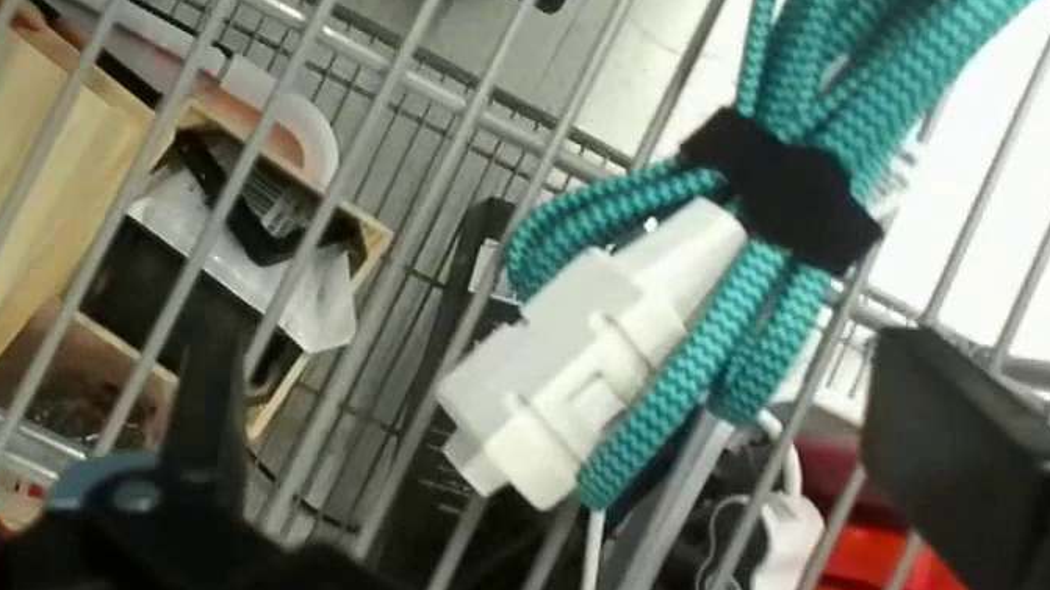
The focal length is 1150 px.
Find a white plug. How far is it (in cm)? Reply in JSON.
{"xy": [553, 376], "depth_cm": 22.9}
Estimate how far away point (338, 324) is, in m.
0.64
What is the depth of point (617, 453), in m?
0.23
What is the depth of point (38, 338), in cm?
58.9
